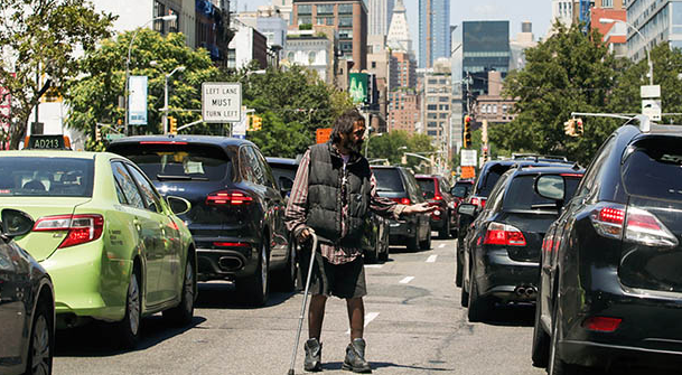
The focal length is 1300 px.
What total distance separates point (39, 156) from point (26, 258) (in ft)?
10.2

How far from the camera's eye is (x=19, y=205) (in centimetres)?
899

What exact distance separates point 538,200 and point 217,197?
3209 millimetres

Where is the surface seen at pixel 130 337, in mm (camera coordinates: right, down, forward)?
(-1594, 1136, 9812)

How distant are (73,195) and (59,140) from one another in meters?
28.2

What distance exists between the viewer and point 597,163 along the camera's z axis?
790 cm

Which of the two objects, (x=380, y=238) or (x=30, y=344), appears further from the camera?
(x=380, y=238)

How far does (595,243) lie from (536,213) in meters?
5.16

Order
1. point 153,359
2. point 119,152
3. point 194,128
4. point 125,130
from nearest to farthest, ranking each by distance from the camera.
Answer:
1. point 153,359
2. point 119,152
3. point 125,130
4. point 194,128

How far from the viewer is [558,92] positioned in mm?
79378

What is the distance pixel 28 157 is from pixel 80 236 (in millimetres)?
1121

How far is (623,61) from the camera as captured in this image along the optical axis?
3130 inches

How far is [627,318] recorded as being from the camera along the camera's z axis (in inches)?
258

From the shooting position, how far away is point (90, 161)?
9.92 meters

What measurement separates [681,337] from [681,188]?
86 cm

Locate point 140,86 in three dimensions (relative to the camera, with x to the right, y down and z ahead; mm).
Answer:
(-10062, -5059, 65056)

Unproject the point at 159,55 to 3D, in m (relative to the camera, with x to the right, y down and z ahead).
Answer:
(-10.60, -7.72, 75.74)

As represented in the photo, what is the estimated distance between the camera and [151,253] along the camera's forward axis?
10343 millimetres

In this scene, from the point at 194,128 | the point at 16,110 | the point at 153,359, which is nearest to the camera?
the point at 153,359

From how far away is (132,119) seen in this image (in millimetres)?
64494

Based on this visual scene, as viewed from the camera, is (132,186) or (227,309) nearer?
(132,186)

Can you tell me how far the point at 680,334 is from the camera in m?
6.47

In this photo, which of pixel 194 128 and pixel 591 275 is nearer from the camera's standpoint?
pixel 591 275
